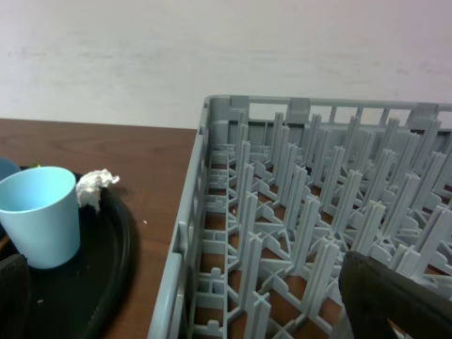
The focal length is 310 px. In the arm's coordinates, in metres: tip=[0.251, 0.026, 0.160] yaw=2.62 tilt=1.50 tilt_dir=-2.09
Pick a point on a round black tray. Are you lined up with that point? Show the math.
Round black tray: at (79, 288)
Where the gripper would land if lowered straight down: below the image
Gap right in the image ≈ -0.106 m
Gap up in the image ≈ 0.134 m
Image right, in the arm's axes = (cos(yaw), sin(yaw)) = (cos(2.62), sin(2.62)) = (-0.867, 0.498)
Image up, in the arm's axes = (-sin(yaw), cos(yaw)) = (-0.498, -0.867)
Move = gap right × image right + gap up × image up = -0.106 × (-0.867, 0.498) + 0.134 × (-0.498, -0.867) = (0.025, -0.169) m
Goal = tip + move = (0.251, 0.026) + (0.025, -0.169) = (0.276, -0.143) m
Distance to move = √(0.025² + (-0.169)²) = 0.171 m
Lined up (within 0.02 m)? 0.171 ≥ 0.02, so no
